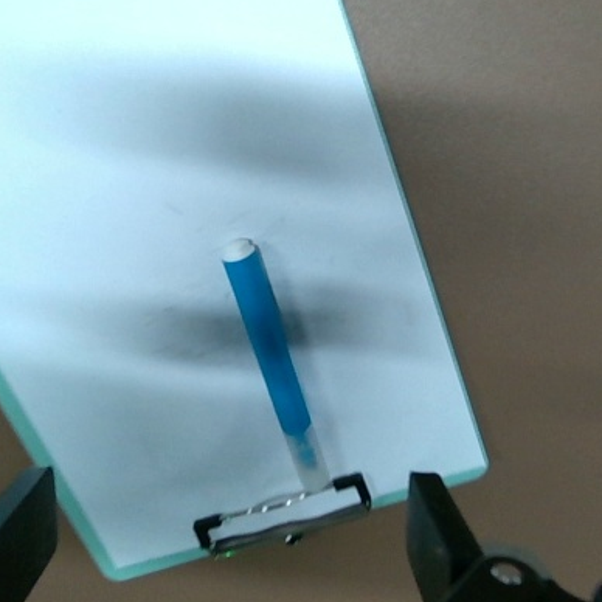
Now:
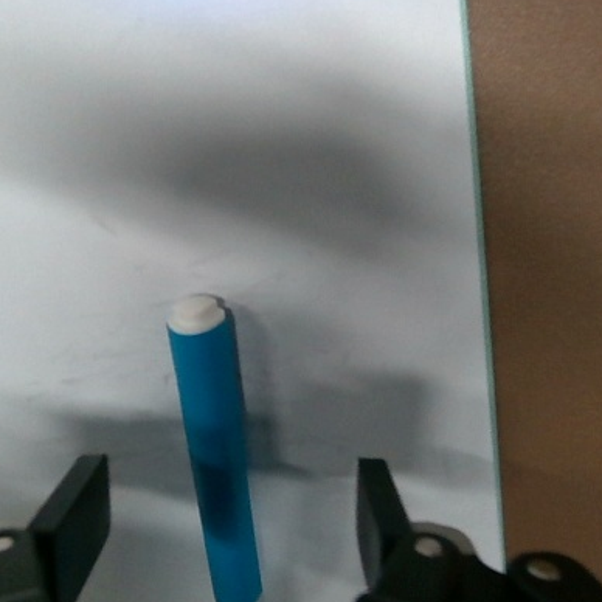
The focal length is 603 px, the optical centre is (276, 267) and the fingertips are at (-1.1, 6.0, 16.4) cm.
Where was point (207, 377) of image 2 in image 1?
[251, 285]
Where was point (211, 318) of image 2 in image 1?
[247, 250]
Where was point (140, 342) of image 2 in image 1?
[207, 276]
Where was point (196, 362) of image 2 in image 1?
[242, 277]
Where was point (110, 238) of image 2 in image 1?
[177, 214]
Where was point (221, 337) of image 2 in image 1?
[255, 260]
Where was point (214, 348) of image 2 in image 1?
[252, 268]
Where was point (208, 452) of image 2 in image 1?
[260, 332]
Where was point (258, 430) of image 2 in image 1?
[288, 318]
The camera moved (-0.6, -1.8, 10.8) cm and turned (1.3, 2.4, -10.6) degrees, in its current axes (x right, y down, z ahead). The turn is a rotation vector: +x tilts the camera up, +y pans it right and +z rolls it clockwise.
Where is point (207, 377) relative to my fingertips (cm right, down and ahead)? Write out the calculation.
Match in image 1: (251, 285)
Lens distortion: small
Without the rotation = (251, 285) rotated by (-1.3, -2.4, 10.6) degrees = (222, 291)
Shift in y = 291 - 377 = -86 px
Pixels from centre = 291 - 267 = 24 px
Depth = (focal length * move down - pixels from centre * move ahead) / shift = (603 * (-1.8) - 24 * 10.8) / (-86) = (-1085.4 - 259.2) / (-86) = -1344.6 / (-86) = 15.6 cm
Right of the camera = (x - centre x) * depth / focal length = (207 - 276) * 15.6 / 603 = -1.8 cm
Down from the camera = (y - centre y) * depth / focal length = (377 - 267) * 15.6 / 603 = 2.8 cm
From the fingertips = (right, down, depth) - fingertips = (-1.8, 2.8, 15.6) - (-1.1, 6.0, 16.4) = (-0.7, -3.2, -0.8) cm
Between the fingers? no
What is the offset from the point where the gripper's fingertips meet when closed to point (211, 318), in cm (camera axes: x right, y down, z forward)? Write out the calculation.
Match in image 1: (247, 250)
Lens distortion: small
Without the rotation = (247, 250) rotated by (-1.3, -2.4, 10.6) degrees = (224, 256)
Shift in y = 256 - 318 = -62 px
Pixels from centre = 256 - 267 = -11 px
Depth = (focal length * move down - pixels from centre * move ahead) / shift = (603 * (-1.8) - (-11) * 10.8) / (-62) = (-1085.4 - (-118.8)) / (-62) = -966.6 / (-62) = 15.6 cm
Right of the camera = (x - centre x) * depth / focal length = (211 - 276) * 15.6 / 603 = -1.7 cm
Down from the camera = (y - centre y) * depth / focal length = (318 - 267) * 15.6 / 603 = 1.3 cm
From the fingertips = (right, down, depth) - fingertips = (-1.7, 1.3, 15.6) - (-1.1, 6.0, 16.4) = (-0.6, -4.7, -0.8) cm
Between the fingers? no
